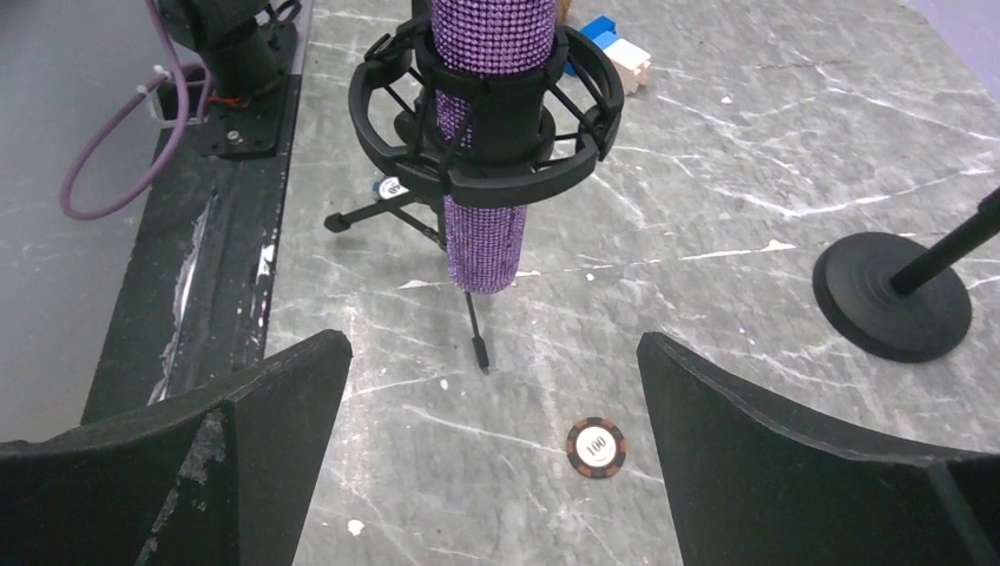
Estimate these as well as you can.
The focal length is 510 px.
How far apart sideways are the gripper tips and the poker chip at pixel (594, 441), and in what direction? 6.3cm right.
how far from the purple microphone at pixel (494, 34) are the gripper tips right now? Roughly 9.4cm.
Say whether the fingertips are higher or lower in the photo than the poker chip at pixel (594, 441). Higher.
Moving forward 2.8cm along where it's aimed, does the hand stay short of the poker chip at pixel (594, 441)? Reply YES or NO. YES.
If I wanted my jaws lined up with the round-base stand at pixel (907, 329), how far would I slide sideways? 29.6cm right.
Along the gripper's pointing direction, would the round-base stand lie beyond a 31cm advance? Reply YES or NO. NO.
